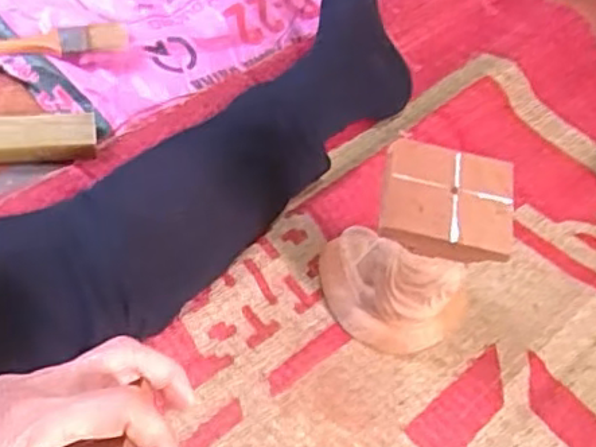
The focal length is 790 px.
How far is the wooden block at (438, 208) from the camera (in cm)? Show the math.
Endpoints: (381, 201), (513, 201)
True size: about 8.0 cm
Size in pixels = 513 - 381 = 132 px
Depth = focal length * true size / size in pixels = 790 * 8.0 / 132 = 47.9 cm
